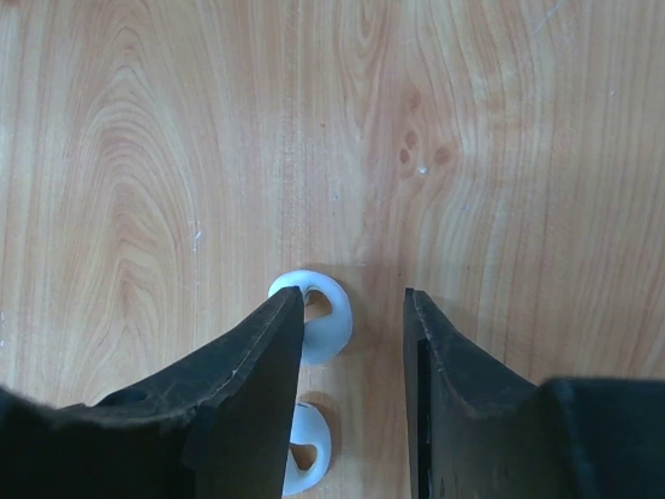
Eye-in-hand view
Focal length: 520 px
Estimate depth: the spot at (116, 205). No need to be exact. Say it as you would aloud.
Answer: nineteen centimetres
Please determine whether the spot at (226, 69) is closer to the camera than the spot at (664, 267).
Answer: nope
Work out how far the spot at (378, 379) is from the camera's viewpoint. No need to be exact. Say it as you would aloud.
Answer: sixteen centimetres
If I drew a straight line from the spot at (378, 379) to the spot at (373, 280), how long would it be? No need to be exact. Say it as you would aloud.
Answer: three centimetres
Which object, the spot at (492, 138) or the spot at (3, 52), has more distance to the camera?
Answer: the spot at (3, 52)
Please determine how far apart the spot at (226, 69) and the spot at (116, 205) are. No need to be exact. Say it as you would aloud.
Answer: six centimetres
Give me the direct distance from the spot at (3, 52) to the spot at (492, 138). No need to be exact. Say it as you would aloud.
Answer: nineteen centimetres
